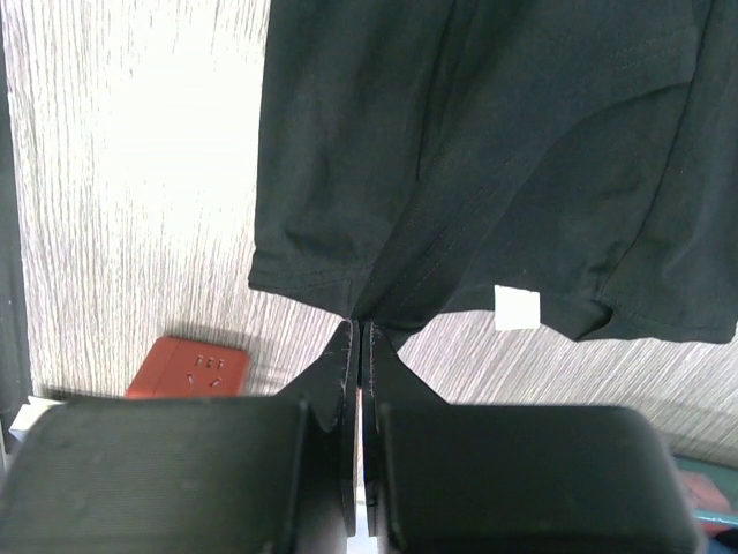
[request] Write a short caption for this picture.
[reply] A black gripper at work on a dark garment spread over a pale wood-grained surface.
[request] What is the depth value of the surface at (x=537, y=284)? (in inches)
[reply] ~10.3 inches
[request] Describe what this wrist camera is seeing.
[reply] A dark piece of clothing lies on a pale, wood-grained surface, with part of it bunched up at the tips of a black gripper. A reddish-orange block with socket-like slots sits to the left, and a small white square shows at the garment's lower edge. Parts of other objects are visible in the bottom corners.
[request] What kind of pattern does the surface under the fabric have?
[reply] It has fine, streaky grey lines like wood grain on a pale background.
[request] Is it the case that the surface at (x=9, y=421) lies farther from the camera than the point @ (x=518, y=305)?
[reply] Yes
